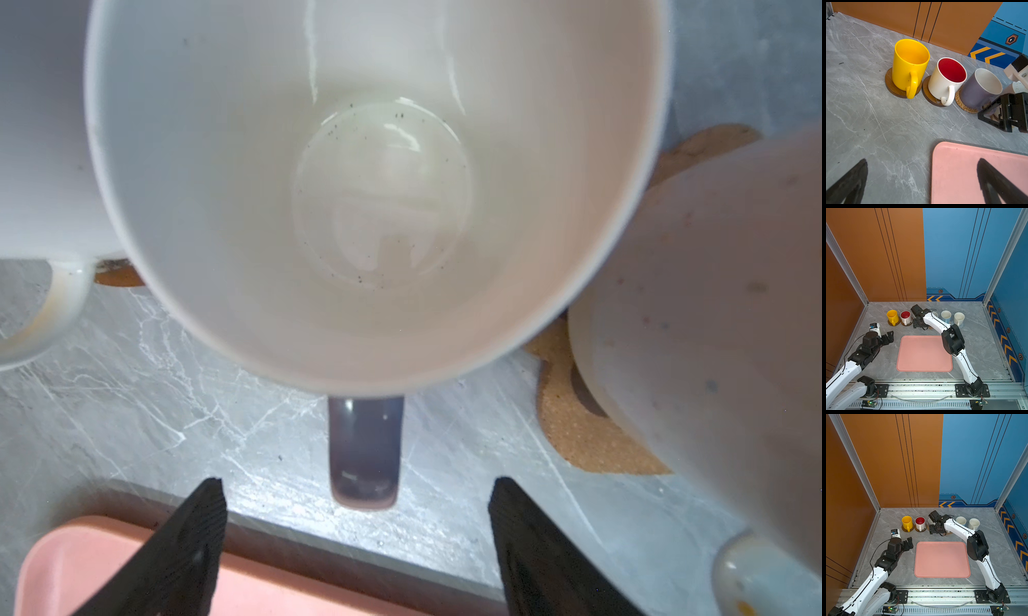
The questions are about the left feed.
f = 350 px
Work out how far the gripper fingertips are from the brown paw-shaped coaster at (585, 431).
Answer:
9.5 centimetres
The gripper must shift which way to line up with the speckled white cup at (736, 320), left or right?
Answer:
right
Check the wrist cam and decide if the hand goes up or down to aim at the speckled white cup at (736, 320).
Answer:
up
